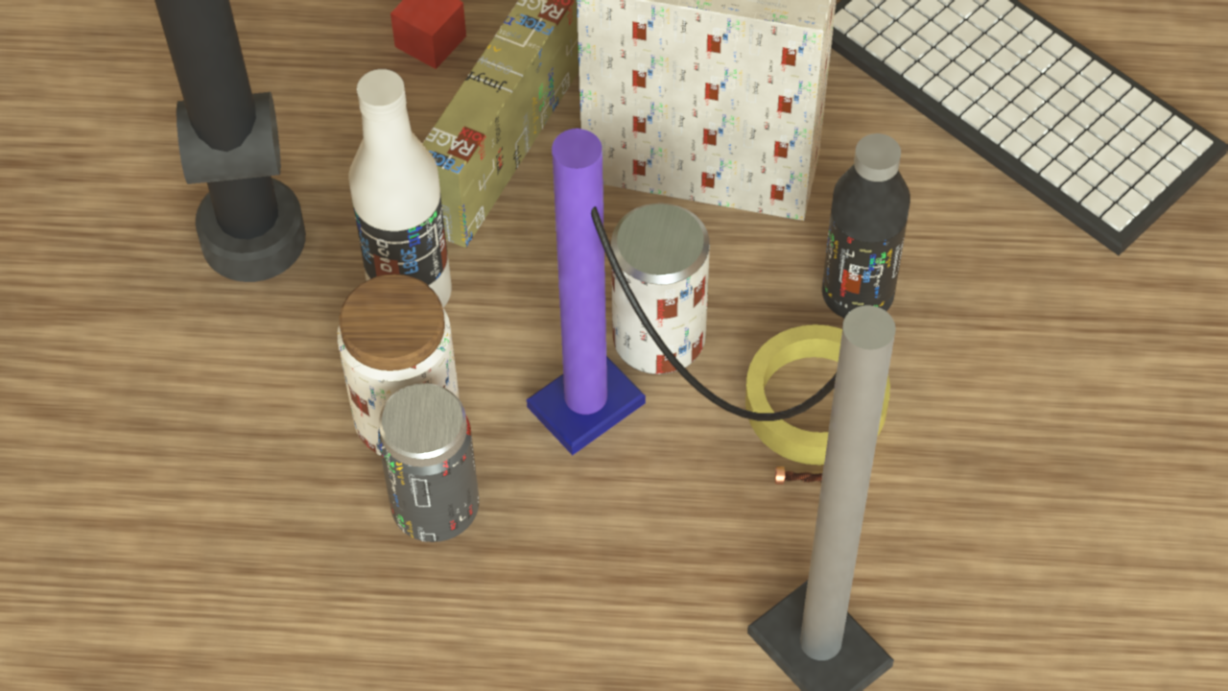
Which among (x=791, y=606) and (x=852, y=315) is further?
(x=791, y=606)

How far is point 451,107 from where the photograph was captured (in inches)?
65.71

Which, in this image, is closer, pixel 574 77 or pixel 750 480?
pixel 750 480

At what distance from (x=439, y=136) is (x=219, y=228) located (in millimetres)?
175

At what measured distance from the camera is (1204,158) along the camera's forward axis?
1.74 metres

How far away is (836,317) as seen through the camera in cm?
167.9

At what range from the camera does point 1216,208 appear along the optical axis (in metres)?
1.73

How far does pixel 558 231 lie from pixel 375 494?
266mm

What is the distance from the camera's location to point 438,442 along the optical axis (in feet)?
4.89

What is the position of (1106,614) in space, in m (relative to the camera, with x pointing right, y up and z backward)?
(0.326, -0.178, -1.552)

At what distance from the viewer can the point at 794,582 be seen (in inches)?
61.68

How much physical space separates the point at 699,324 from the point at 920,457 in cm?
17.7

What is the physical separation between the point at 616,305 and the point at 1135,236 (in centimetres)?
39.2

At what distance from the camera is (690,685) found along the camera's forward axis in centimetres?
152.7

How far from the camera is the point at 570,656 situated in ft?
5.05

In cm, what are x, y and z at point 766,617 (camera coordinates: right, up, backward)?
(10.0, -17.8, -153.6)

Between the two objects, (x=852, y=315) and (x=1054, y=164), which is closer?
(x=852, y=315)
